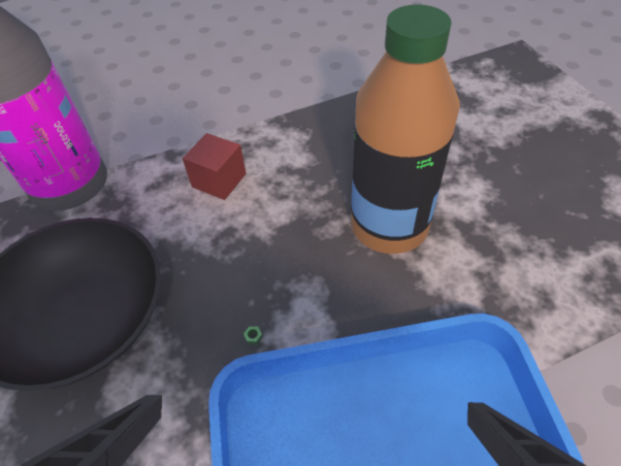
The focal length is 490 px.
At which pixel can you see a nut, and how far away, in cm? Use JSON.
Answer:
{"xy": [251, 331], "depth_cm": 30.2}

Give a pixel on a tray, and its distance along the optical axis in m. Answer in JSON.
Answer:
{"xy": [381, 398], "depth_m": 0.273}

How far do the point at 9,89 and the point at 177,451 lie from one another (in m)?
0.229

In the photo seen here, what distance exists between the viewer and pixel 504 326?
0.271m

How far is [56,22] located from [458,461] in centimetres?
57.1

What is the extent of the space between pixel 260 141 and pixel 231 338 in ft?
0.580

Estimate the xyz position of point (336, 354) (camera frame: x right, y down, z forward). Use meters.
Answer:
(0.014, 0.068, 0.276)

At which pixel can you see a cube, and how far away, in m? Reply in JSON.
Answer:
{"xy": [214, 166], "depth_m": 0.350}

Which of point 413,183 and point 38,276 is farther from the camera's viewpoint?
point 38,276

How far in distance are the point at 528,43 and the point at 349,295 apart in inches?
13.25

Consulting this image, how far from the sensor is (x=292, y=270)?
331 millimetres

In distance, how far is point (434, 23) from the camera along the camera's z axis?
0.230m

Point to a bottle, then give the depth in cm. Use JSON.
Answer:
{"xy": [403, 132], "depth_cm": 25.2}

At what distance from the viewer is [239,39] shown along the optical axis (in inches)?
19.92

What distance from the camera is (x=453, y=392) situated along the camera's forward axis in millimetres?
274

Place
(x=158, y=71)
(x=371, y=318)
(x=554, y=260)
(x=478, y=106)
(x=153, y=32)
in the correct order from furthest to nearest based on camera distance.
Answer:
(x=153, y=32), (x=158, y=71), (x=478, y=106), (x=554, y=260), (x=371, y=318)

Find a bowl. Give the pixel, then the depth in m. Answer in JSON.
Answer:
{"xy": [73, 301], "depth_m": 0.318}

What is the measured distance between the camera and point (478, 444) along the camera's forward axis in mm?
257

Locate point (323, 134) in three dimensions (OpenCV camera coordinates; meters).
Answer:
(0.011, -0.082, 0.411)

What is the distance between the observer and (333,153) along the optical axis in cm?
39.7

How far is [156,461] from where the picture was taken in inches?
10.26
